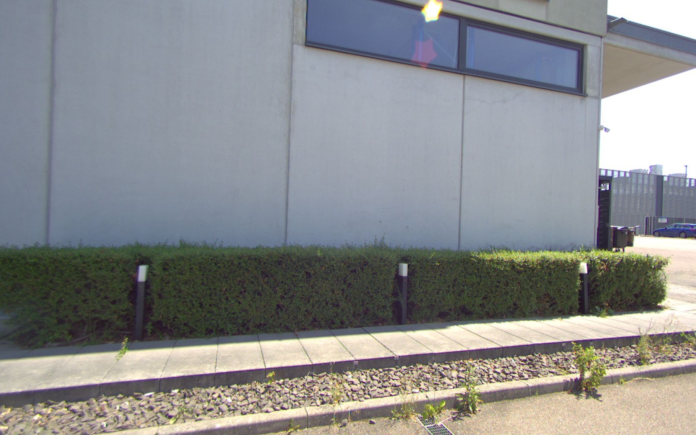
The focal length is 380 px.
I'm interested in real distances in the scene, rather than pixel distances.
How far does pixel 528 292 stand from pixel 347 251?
8.51 ft

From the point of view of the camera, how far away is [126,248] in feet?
14.2

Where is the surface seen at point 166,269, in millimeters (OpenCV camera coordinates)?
(-1838, 502, 3825)

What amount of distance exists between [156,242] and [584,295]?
6.23 meters

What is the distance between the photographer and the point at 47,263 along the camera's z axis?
3.54 metres

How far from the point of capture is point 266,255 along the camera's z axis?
13.6 ft

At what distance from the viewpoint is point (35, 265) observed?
3474 mm

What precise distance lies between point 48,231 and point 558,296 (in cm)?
677

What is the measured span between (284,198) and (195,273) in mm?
1849

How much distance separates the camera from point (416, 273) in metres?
4.72

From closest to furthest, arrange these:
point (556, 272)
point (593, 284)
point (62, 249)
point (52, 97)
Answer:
point (62, 249) < point (52, 97) < point (556, 272) < point (593, 284)

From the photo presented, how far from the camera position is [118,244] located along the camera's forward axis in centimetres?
475

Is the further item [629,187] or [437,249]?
[629,187]

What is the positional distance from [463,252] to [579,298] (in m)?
1.74

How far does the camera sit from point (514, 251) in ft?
17.9

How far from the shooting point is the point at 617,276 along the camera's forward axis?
5.78 metres

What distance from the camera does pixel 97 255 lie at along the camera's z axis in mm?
3764

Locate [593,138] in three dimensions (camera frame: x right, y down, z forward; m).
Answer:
(4.70, -1.44, 7.18)

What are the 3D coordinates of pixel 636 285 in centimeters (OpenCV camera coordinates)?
(461, 104, 597)

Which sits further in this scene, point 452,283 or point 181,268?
point 452,283

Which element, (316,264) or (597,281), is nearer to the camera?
(316,264)

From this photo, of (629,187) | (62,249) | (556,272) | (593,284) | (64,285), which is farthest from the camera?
(629,187)

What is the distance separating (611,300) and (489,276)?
8.41ft
